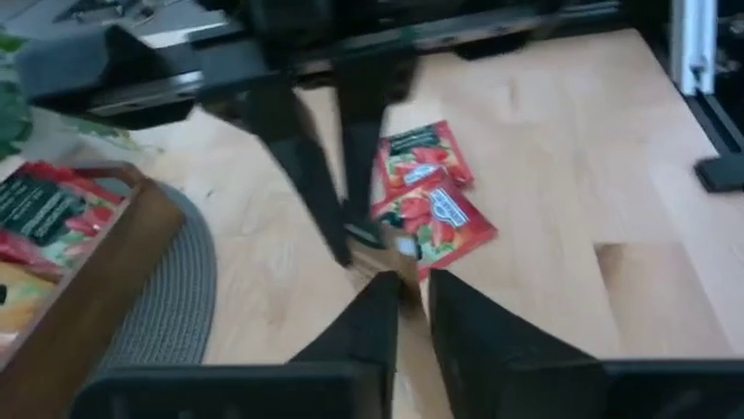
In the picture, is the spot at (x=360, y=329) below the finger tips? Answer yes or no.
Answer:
Yes.
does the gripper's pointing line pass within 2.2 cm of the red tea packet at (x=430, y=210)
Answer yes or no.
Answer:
No.
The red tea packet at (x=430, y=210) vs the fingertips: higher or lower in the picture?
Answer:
Higher.
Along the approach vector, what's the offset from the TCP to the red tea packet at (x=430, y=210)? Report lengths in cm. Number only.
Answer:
15.6
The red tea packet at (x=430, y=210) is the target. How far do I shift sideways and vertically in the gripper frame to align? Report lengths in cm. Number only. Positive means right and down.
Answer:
[2.9, 3.4]
